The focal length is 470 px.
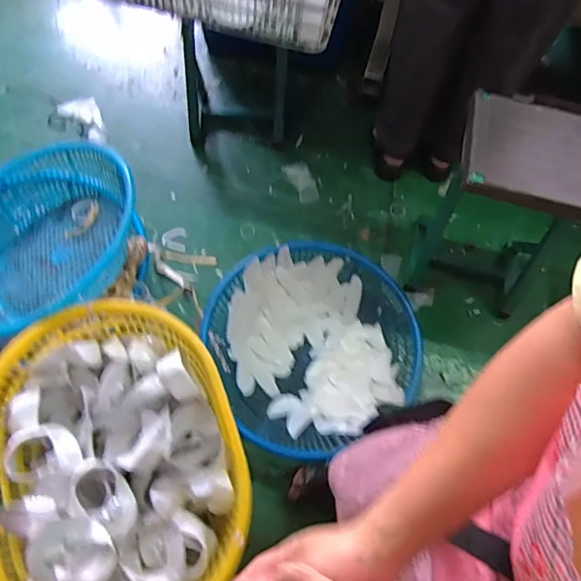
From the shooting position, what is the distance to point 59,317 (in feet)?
3.256

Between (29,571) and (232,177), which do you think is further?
(232,177)

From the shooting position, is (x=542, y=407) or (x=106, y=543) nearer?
(x=542, y=407)

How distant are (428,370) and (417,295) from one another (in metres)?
0.212

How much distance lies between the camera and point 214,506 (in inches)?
36.16

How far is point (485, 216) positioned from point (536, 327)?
123.0 centimetres

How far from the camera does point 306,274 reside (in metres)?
1.292

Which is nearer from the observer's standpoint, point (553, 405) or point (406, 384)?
point (553, 405)

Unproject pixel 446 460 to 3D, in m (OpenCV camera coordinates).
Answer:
(0.105, 0.114, 0.318)

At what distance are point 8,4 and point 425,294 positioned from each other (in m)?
1.752

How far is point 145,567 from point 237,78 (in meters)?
1.437

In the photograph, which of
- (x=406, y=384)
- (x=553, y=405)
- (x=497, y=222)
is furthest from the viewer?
(x=497, y=222)

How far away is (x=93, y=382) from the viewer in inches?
40.15

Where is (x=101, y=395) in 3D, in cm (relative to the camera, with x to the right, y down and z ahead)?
(-40.2, 22.2, 100.6)

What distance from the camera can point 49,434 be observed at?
93.9cm

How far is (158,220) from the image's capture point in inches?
54.94

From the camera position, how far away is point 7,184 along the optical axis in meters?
1.288

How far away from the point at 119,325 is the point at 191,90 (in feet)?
2.650

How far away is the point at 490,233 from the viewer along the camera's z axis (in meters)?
1.424

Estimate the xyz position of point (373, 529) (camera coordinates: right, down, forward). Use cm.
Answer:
(5.9, 16.9, 33.6)

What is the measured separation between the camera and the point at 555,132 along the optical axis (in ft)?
3.179

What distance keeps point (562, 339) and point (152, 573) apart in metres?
0.898

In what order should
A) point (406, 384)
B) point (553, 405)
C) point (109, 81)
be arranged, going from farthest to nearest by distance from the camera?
1. point (109, 81)
2. point (406, 384)
3. point (553, 405)
